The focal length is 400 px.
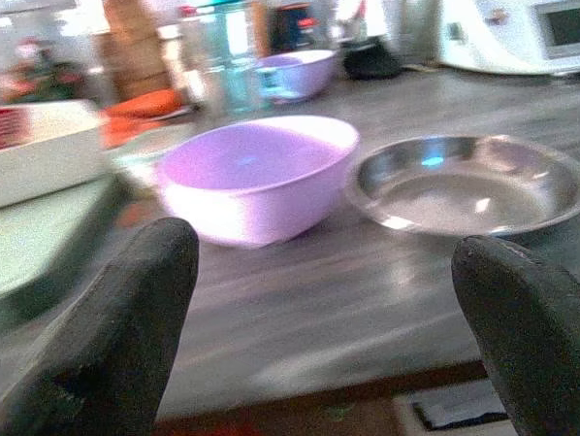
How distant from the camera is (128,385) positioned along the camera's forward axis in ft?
0.207

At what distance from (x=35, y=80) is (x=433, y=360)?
0.689 metres

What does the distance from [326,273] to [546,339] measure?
0.611ft

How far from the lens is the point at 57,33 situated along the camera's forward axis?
68.9 centimetres

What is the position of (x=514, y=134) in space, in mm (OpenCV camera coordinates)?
(232, -86, 395)

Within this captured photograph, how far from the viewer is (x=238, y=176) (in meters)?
0.322

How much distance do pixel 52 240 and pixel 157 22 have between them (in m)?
0.534

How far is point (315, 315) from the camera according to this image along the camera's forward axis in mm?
222

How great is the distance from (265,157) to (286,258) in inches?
3.86

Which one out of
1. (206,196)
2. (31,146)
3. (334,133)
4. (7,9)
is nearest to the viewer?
(206,196)

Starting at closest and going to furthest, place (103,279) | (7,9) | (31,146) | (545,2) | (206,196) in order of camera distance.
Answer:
(103,279)
(206,196)
(31,146)
(545,2)
(7,9)

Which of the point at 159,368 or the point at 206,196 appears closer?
the point at 159,368

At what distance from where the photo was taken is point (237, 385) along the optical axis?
196 millimetres

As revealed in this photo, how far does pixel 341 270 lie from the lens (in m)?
0.249

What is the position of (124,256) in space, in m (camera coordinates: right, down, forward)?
(-0.032, 0.007, 0.076)

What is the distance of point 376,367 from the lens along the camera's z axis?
192mm

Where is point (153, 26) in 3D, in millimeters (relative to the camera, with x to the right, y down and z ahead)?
(-236, -332, 683)

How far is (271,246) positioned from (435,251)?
112 millimetres

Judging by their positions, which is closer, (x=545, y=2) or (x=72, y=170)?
(x=72, y=170)

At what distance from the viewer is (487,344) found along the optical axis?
0.083m

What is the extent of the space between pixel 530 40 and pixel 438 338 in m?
0.509

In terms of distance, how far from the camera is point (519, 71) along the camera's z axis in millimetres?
524

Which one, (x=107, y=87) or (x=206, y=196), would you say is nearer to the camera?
(x=206, y=196)
